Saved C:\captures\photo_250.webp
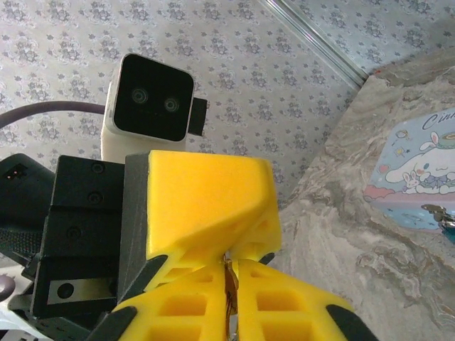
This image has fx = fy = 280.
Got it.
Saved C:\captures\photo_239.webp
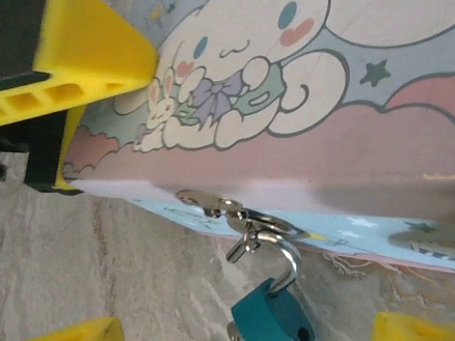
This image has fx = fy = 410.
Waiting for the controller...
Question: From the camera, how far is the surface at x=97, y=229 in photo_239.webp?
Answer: about 285 mm

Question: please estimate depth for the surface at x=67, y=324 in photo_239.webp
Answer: about 257 mm

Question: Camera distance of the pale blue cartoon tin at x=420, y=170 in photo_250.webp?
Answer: about 302 mm

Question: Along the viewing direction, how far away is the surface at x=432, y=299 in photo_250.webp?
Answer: about 287 mm

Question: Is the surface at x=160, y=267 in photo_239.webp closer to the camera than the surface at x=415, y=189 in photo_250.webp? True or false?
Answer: true

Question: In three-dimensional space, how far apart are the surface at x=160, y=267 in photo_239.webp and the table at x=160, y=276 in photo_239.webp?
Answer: about 5 mm

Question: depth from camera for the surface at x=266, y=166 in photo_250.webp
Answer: about 79 mm

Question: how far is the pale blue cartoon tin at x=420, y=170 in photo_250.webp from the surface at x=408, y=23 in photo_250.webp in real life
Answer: about 369 mm

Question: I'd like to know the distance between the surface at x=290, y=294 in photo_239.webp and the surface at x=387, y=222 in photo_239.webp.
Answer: about 72 mm

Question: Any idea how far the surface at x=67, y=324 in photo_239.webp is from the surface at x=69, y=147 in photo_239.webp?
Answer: about 145 mm

